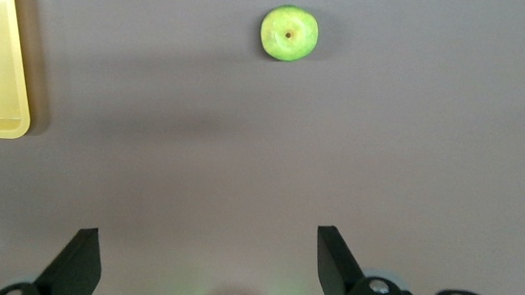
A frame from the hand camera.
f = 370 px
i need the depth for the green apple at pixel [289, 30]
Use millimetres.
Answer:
Somewhere near 495 millimetres.
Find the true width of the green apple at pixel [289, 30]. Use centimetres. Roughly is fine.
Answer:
It's about 8 centimetres across.
